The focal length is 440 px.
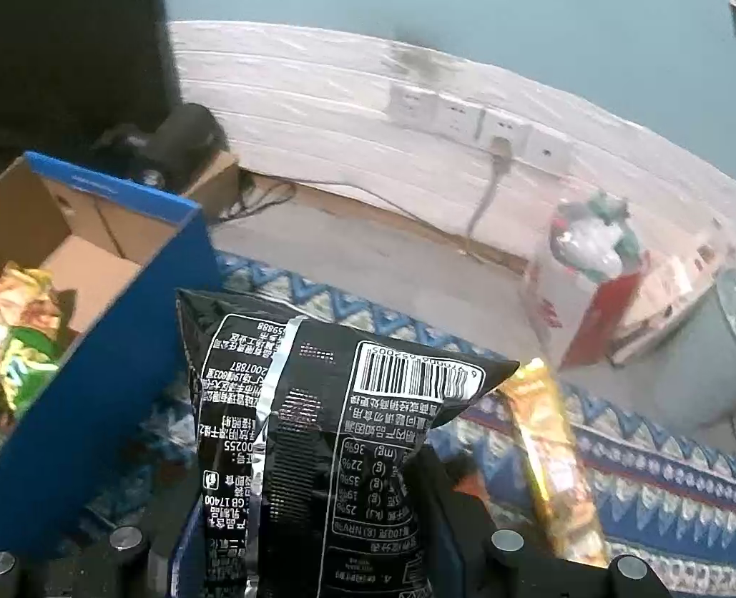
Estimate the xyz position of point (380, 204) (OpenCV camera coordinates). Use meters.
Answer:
(0.029, -0.209, 0.968)

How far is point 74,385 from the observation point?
0.196 metres

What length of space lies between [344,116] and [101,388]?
747 mm

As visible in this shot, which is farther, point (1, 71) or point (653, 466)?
point (1, 71)

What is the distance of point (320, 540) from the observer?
87 millimetres

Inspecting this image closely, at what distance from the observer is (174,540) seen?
67 mm

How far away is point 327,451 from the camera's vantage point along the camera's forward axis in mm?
92

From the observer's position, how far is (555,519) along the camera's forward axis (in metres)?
0.249

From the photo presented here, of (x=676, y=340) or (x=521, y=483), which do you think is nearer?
(x=521, y=483)

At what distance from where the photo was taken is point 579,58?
579mm

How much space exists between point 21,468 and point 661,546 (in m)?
0.454

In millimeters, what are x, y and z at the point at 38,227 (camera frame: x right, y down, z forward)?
(-319, -81, 341)

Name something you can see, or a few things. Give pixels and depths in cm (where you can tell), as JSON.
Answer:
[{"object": "blue outer skin", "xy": [99, 399], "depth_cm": 22.0}, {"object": "black snack bag", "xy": [322, 477], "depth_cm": 9.0}, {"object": "green-and-yellow packet", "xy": [27, 360], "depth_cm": 20.1}, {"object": "pale blue bin", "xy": [721, 360]}, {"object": "long yellow-and-brown packet", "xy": [558, 477], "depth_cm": 26.2}]

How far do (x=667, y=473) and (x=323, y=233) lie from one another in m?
0.808

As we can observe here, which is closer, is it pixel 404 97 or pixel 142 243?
pixel 142 243

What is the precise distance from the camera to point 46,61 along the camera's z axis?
0.525 meters

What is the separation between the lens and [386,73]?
0.732 m

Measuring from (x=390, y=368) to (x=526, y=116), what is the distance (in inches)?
29.01
